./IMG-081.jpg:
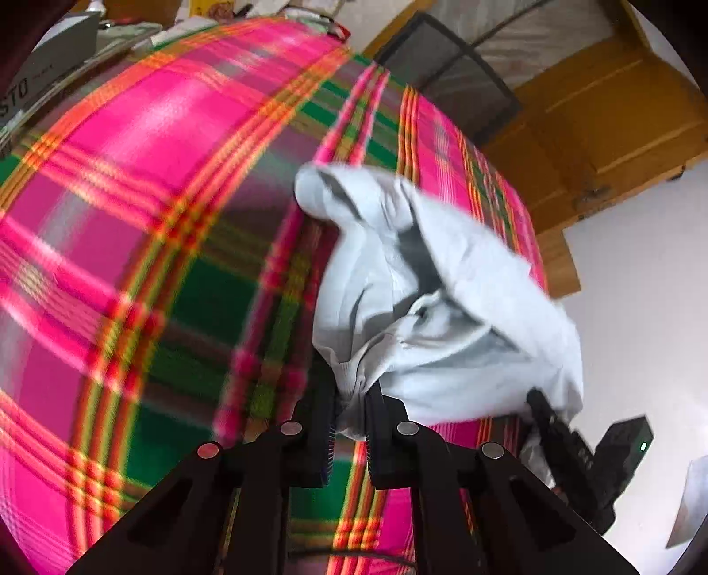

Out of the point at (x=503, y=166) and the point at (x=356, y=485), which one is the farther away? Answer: the point at (x=503, y=166)
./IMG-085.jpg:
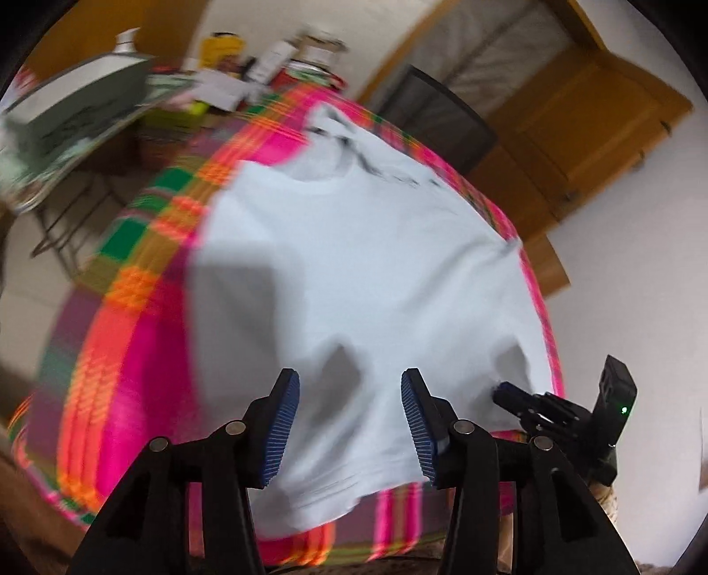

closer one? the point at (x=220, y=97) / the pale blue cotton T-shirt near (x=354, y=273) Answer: the pale blue cotton T-shirt near (x=354, y=273)
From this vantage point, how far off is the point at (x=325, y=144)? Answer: 27.5 cm
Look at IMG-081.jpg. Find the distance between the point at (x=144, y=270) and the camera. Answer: 10.5 cm
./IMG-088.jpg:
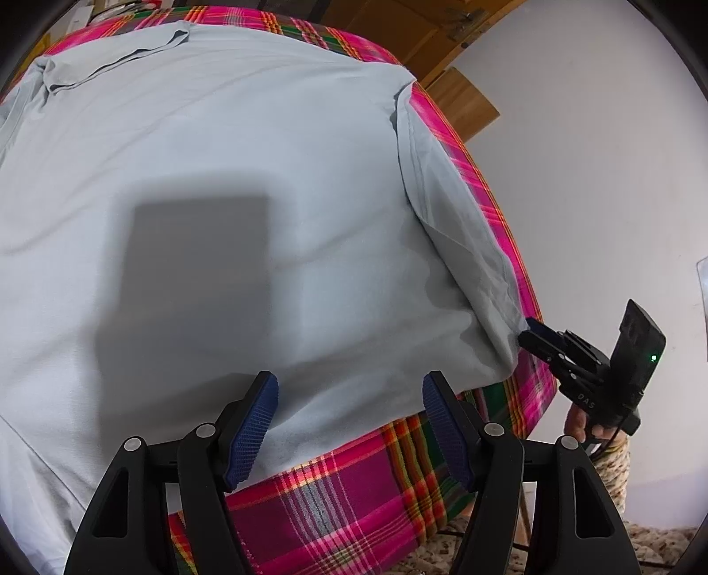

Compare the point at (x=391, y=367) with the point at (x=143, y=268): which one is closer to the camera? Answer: the point at (x=143, y=268)
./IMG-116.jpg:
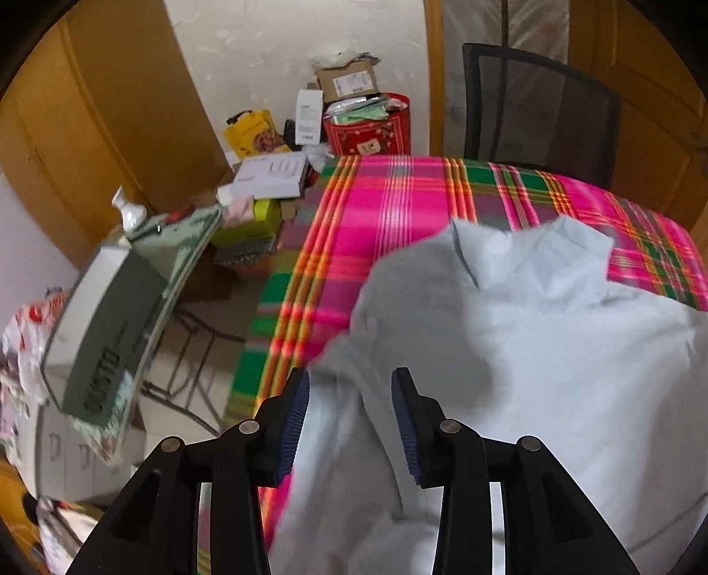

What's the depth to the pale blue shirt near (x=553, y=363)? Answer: 15.8 cm
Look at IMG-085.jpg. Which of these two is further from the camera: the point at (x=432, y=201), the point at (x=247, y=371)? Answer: the point at (x=432, y=201)
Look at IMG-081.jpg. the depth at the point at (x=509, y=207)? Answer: 46.5 cm
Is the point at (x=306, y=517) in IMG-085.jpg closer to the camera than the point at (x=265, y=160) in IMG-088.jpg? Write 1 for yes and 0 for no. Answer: 1
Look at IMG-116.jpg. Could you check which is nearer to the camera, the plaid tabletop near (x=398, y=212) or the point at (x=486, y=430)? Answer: the point at (x=486, y=430)
